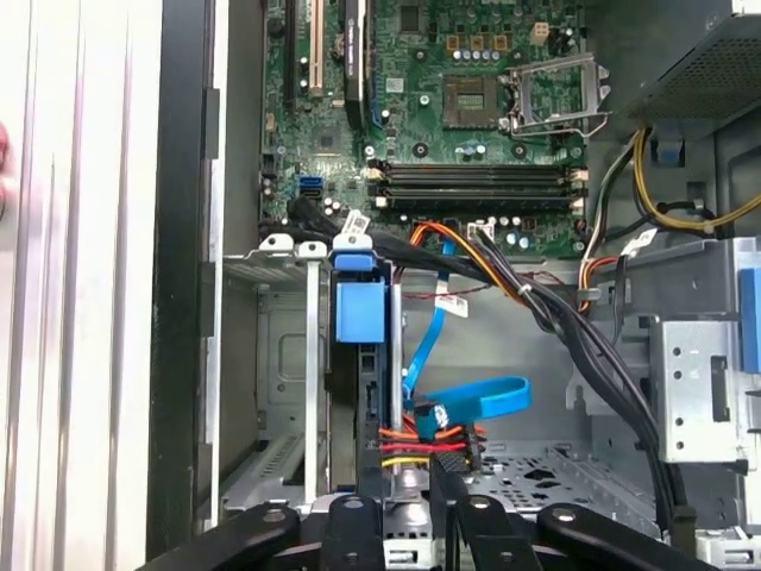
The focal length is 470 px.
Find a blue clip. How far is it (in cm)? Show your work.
Pixel: (505, 395)
Edge pixels: (416, 421), (529, 384)
Size in pixels = sqrt((529 - 416)^2 + (421 - 384)^2) = 119 px
Actual size ≈ 5.5 cm
Depth = focal length * actual size / size in pixels = 470 * 5.5 / 119 = 21.7 cm
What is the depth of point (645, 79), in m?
0.288
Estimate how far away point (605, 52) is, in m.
0.337
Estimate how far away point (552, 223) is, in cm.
35.4
